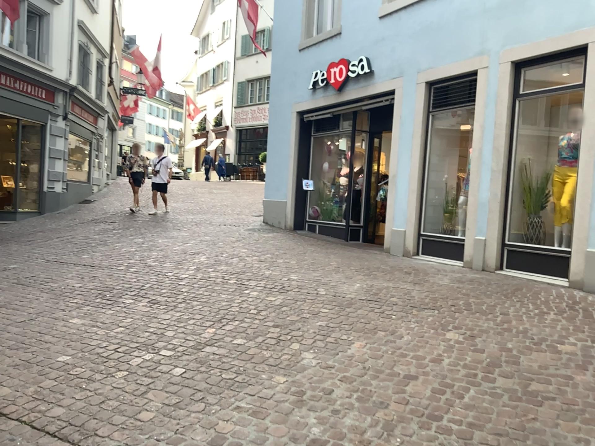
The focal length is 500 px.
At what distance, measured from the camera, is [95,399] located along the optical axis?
2.91 metres

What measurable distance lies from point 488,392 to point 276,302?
89.8 inches

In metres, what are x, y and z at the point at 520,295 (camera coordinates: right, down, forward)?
(2.26, 0.71, 4.92)

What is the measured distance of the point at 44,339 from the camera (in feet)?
12.8

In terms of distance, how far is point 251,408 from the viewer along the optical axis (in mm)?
2752

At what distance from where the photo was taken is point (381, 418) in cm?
263

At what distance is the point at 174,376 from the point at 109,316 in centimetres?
155

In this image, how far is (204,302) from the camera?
4.81 metres

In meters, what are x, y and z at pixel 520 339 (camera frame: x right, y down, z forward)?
(1.70, 0.87, 3.71)

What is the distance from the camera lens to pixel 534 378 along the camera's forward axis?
3074mm

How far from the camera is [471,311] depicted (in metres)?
4.42

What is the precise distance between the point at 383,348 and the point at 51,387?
222cm

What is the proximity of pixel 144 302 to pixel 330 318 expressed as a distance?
1.87 meters

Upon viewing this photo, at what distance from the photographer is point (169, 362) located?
3.43 metres

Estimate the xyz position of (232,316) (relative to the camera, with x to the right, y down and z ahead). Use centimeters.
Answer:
(-53, 82, 438)

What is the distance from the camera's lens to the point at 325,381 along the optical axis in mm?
3084
